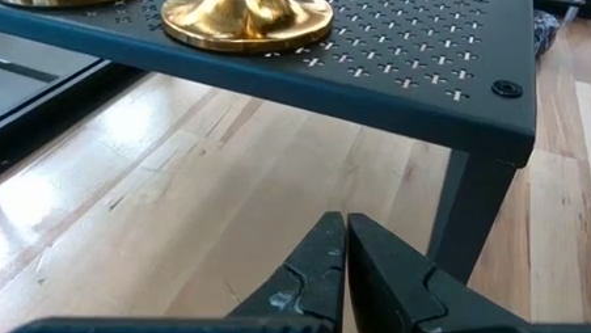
Query: Estimate the distance between the camera and point (25,155). Report lengths in centimetres. A rough figure will do.
Result: about 31 centimetres
Query: what is distance between point (25,155) and point (565,195)
Report lengths in centimetres. A rough figure will do.
Result: about 38 centimetres
Query: Next, the distance between point (50,9) and point (566,281). Report lengths in centimetres. A rough figure will do.
Result: about 29 centimetres
Query: Tell me which of point (566,281) and point (50,9) is more distant from the lens.
Result: point (566,281)
Query: Is point (194,72) more in the foreground than point (97,245)? Yes or no?
Result: yes
Query: What depth does the camera see point (565,195) at? Report lengths in centimetres. A rough figure will do.
Result: about 29 centimetres
Query: Less than 10 centimetres between the lens and point (547,269)? Yes or no?
Result: no
